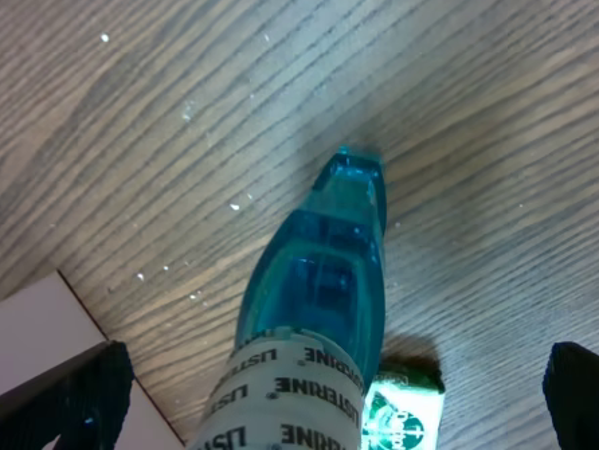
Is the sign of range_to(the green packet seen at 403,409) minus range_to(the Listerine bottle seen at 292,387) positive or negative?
positive
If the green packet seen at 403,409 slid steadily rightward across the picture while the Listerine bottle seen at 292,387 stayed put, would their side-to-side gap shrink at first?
no
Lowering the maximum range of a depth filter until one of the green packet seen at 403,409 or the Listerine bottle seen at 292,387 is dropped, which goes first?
the green packet
